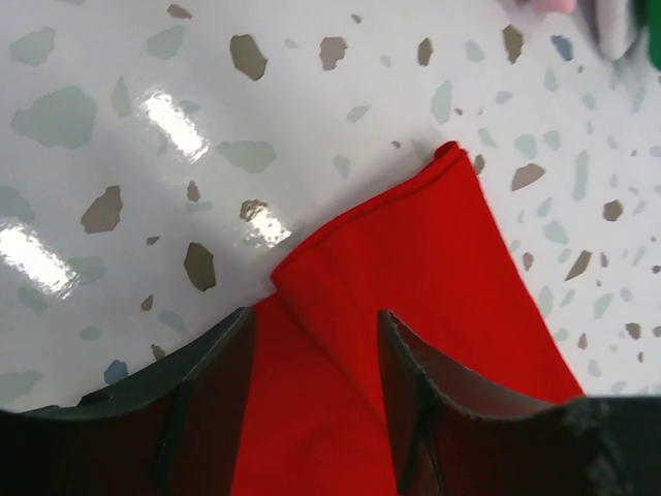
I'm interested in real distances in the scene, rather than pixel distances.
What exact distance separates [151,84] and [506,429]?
0.17 m

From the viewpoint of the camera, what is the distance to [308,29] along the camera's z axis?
178mm

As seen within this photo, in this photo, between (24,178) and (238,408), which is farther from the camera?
(24,178)

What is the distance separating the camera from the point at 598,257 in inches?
10.37

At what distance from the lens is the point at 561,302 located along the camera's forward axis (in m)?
0.26

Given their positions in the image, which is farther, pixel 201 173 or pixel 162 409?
pixel 201 173

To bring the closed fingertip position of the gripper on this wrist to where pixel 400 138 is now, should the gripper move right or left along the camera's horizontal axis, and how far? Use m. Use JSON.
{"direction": "right", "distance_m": 0.040}

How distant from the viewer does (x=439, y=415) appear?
0.06 meters

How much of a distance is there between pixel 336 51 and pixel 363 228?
3.25 inches

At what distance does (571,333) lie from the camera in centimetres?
26.1

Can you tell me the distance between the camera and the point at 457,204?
207 millimetres

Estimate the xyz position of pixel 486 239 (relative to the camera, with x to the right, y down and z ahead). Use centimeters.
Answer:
(8.2, -0.7, 21.9)

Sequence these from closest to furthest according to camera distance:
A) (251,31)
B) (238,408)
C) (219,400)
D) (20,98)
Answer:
(219,400), (238,408), (20,98), (251,31)

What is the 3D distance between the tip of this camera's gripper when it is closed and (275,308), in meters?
0.04

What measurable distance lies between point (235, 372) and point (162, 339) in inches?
2.77

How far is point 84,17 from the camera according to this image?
14.7cm

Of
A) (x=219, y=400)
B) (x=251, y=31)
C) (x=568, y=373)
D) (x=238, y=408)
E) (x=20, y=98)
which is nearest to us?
(x=219, y=400)

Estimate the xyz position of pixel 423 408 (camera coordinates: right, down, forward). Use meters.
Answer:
(0.016, 0.029, 0.073)

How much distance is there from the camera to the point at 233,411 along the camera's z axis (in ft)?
0.37

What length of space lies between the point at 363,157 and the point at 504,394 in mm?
141

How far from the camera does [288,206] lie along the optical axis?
18.3 cm

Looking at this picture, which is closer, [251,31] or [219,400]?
[219,400]

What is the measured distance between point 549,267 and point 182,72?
0.23 meters

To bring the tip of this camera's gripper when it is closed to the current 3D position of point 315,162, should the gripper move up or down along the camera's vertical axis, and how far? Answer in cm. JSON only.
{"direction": "up", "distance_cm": 6.5}

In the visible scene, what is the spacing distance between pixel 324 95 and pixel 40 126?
0.11m

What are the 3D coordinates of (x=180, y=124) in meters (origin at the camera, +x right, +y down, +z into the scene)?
(-0.064, -0.051, 0.162)

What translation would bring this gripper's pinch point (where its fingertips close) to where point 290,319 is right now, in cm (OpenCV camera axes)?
(-1.3, 0.7, 3.7)
